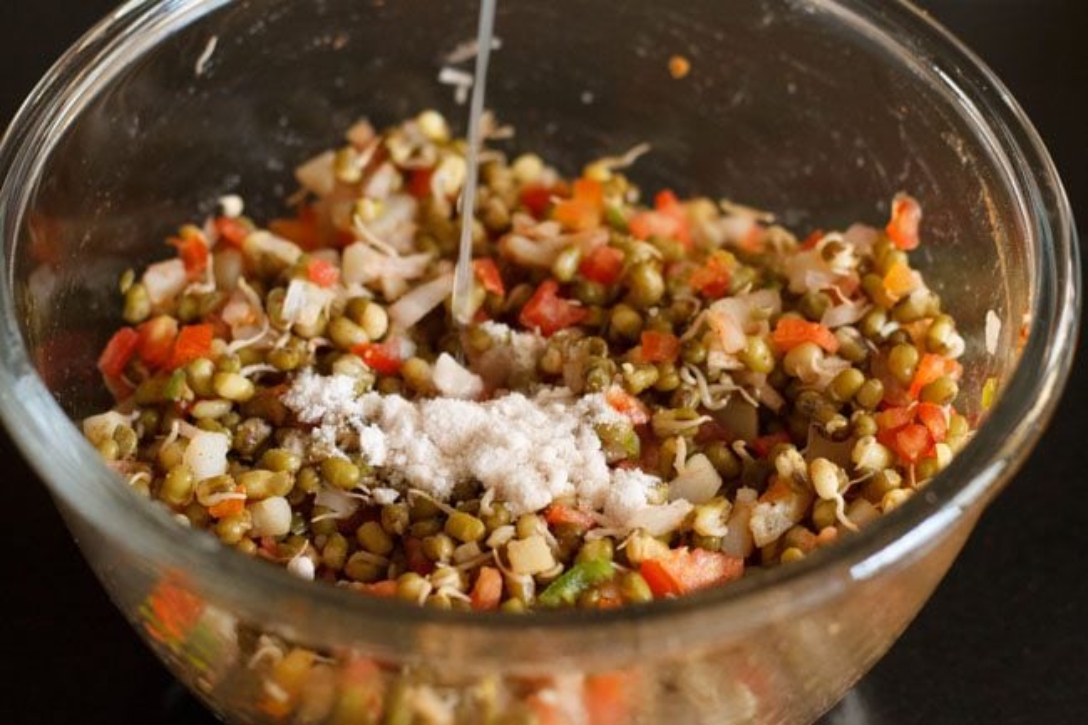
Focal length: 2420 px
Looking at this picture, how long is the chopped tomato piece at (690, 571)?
1.7 cm

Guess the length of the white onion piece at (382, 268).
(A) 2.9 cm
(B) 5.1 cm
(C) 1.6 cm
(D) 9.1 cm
C

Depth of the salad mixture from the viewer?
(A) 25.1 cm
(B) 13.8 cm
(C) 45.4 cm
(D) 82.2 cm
C

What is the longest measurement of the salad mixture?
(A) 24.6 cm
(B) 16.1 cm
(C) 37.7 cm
B

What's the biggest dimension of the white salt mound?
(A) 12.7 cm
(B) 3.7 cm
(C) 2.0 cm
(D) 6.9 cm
D

